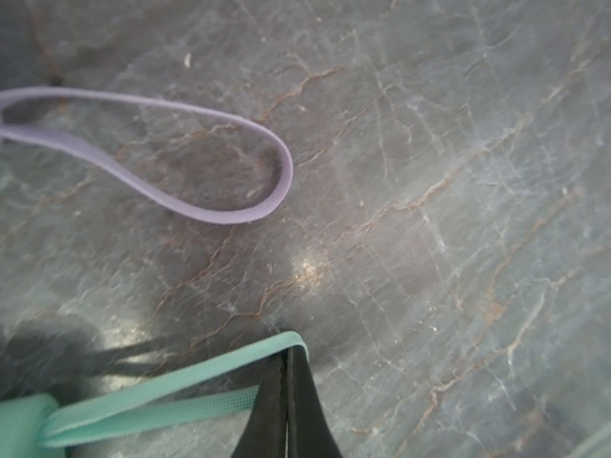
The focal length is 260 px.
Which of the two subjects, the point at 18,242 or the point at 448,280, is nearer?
the point at 18,242

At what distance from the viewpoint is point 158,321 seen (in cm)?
8.2

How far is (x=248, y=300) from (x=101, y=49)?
0.268 ft

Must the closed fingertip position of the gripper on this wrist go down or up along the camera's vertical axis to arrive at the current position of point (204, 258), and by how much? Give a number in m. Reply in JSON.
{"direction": "up", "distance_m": 0.039}

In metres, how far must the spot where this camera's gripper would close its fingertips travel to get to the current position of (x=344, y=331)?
0.027

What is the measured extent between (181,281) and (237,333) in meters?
0.027

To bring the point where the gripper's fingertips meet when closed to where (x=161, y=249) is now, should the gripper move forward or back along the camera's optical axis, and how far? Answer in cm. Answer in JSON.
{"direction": "back", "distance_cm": 1.8}

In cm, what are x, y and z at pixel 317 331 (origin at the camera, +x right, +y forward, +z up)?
(0.4, 10.3, -3.8)

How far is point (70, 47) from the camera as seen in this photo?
61 millimetres

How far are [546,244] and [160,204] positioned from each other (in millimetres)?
175

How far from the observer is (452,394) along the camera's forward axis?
0.448 feet

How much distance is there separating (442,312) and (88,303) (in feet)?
0.454

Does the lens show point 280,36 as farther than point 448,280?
No

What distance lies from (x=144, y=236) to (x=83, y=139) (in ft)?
0.097

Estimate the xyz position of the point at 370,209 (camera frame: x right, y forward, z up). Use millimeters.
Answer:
(24, 100, 7)

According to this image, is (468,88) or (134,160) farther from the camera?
(468,88)

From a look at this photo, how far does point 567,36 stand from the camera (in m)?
0.116

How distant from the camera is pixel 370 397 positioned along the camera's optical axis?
11.9cm

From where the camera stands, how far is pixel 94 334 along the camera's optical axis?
0.250 feet

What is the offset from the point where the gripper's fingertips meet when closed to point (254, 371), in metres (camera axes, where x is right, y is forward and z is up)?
(-0.012, 0.002, -0.002)

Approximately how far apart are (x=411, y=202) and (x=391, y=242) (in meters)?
0.017

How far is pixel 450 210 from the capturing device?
11.3cm

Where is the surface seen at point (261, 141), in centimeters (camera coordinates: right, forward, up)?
(-1.5, 8.2, 2.7)

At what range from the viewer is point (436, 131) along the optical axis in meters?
0.103

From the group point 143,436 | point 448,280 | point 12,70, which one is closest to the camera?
point 12,70

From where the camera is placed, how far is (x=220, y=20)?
0.071 metres

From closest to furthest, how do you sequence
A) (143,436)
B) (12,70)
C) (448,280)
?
(12,70), (143,436), (448,280)
